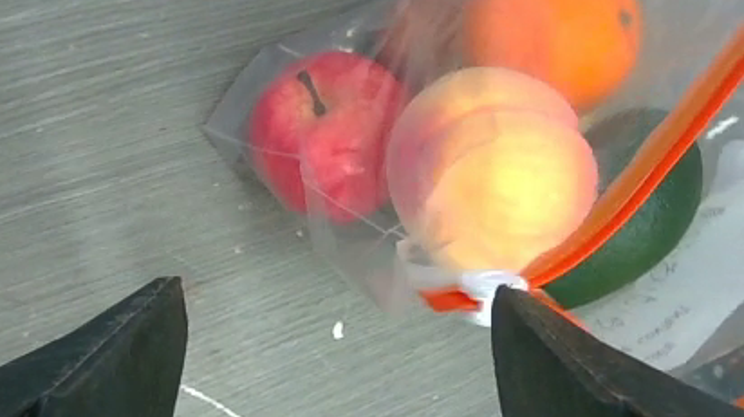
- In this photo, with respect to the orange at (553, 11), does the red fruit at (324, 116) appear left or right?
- left
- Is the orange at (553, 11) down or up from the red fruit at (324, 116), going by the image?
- up
